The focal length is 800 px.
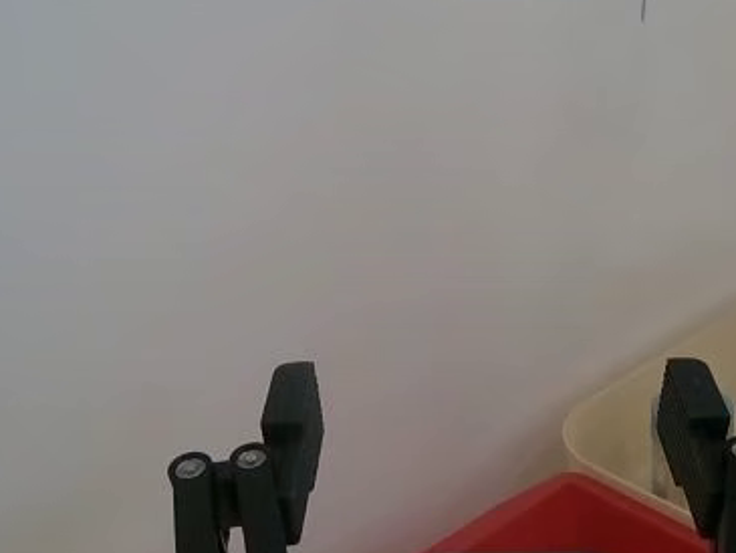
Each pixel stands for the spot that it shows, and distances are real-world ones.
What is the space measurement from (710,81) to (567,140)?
17.6 centimetres

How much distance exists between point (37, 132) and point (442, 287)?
0.231 metres

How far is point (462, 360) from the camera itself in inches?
18.95

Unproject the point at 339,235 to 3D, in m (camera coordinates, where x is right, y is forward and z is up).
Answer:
(-0.013, 0.411, 0.021)

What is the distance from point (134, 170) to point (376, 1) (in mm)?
151

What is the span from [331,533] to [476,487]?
115 millimetres

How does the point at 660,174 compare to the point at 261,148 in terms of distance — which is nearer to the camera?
the point at 261,148

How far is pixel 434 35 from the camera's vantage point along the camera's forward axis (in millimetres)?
436

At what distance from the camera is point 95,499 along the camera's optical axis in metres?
0.345

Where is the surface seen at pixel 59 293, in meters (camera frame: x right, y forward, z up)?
(-0.120, 0.328, -0.007)

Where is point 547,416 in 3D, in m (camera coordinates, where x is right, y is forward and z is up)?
(0.126, 0.541, -0.098)

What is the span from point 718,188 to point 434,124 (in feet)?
1.074

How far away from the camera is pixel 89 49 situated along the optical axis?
323 millimetres

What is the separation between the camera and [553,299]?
53.4 centimetres

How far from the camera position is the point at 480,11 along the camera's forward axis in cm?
45.4

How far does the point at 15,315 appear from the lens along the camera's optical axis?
1.048 ft

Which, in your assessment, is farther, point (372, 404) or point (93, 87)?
point (372, 404)

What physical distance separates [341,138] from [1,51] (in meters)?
0.156

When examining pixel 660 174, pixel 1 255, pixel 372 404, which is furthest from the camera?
pixel 660 174

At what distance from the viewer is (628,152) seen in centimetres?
56.8

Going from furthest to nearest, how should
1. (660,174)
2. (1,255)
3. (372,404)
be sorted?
1. (660,174)
2. (372,404)
3. (1,255)

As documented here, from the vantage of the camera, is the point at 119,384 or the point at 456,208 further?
the point at 456,208

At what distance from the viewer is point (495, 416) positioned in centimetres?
50.6
